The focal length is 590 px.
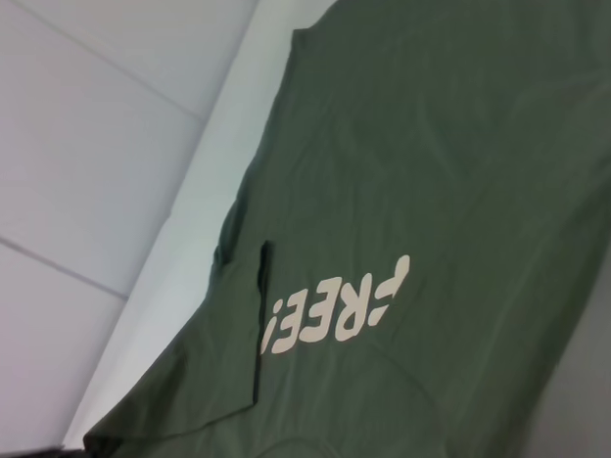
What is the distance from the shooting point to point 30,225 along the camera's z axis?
950 mm

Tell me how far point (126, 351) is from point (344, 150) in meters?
0.480

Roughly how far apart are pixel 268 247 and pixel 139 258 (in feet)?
1.703

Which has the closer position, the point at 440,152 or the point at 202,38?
the point at 440,152

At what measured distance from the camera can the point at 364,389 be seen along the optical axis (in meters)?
0.358

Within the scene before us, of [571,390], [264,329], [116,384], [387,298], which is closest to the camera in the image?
[571,390]

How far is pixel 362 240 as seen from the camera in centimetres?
44.7

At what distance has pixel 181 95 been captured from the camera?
45.25 inches

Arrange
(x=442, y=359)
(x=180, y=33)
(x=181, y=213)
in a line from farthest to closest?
(x=180, y=33) → (x=181, y=213) → (x=442, y=359)

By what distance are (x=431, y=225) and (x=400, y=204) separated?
0.048 metres

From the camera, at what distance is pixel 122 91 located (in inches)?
42.53

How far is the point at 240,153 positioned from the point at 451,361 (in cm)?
60.5

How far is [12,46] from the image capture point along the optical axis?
38.73 inches

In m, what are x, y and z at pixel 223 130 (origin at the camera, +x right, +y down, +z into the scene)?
(-0.139, -0.168, 1.013)

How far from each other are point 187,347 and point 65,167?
1.770 ft

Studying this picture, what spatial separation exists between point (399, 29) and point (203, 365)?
1.246 ft

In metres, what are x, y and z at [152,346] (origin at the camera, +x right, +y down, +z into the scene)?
(-0.195, 0.150, 0.759)

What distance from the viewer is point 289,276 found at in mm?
521

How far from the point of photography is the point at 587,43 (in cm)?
34.1

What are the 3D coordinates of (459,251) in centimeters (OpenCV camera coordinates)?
(9.0, 1.4, 34.7)

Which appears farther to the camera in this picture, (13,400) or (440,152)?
(13,400)

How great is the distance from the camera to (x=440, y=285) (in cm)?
34.6

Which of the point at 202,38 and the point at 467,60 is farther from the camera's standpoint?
the point at 202,38
